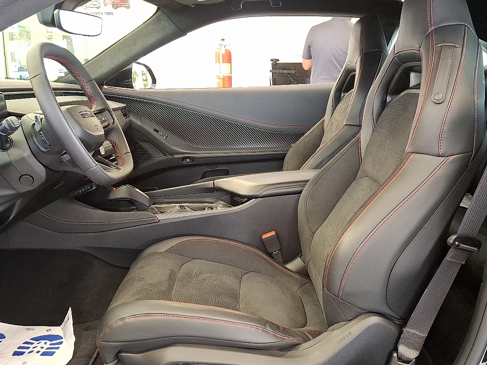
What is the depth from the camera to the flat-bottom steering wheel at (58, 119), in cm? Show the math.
Opposite edges: (35, 44), (120, 181)
Physical size across the view ≈ 37.5 cm
Apparent size = √((120 - 35)² + (181 - 44)²) = 161 px
Focal length ≈ 480 px
Distance from the camera = focal length · physical size / apparent size = 480 · 37.5 / 161 = 111.8 cm
